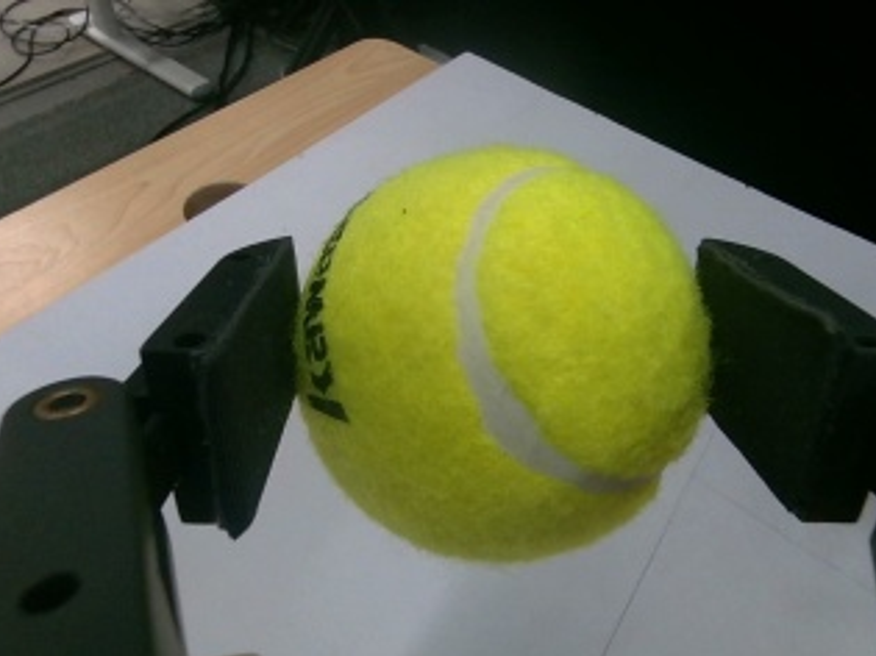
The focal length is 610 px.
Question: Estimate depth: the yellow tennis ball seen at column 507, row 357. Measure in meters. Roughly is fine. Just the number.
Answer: 0.08

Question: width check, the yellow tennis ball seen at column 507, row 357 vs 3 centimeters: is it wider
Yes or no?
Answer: yes

